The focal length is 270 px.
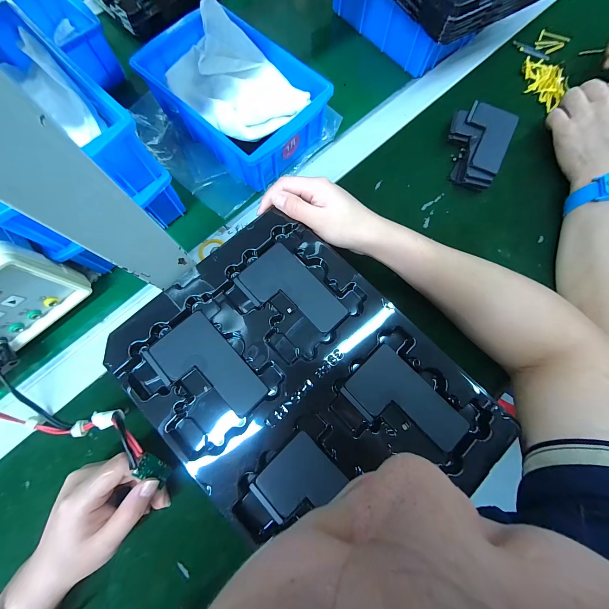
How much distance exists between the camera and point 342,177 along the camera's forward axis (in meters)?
0.336

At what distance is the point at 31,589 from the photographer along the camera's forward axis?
19.4cm

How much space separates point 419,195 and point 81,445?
46.0cm

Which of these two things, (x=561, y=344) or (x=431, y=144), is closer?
(x=561, y=344)

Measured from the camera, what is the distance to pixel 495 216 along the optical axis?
330 mm

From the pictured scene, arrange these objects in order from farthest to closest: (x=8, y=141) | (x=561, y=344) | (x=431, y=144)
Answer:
1. (x=431, y=144)
2. (x=561, y=344)
3. (x=8, y=141)

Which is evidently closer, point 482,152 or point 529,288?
point 529,288

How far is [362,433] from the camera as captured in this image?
21.9 cm

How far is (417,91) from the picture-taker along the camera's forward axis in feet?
1.222

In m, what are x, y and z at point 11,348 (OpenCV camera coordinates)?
(-0.289, 0.043, 0.263)

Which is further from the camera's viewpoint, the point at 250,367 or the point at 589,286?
the point at 589,286

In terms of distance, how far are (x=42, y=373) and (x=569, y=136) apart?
0.634 m

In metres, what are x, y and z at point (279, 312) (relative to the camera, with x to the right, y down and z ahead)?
(-0.023, 0.007, 0.242)

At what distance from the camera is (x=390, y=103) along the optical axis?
36.8 cm

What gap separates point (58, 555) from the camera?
193 mm

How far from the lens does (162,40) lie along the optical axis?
1.029 feet

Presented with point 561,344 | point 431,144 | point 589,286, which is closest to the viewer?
point 561,344

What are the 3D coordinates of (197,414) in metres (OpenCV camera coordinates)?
(-0.088, 0.090, 0.218)

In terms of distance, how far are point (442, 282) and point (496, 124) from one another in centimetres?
24.5

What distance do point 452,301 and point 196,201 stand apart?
1.016ft

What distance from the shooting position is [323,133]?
353 millimetres

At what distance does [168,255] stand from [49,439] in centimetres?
22.4

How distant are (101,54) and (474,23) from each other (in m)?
0.454
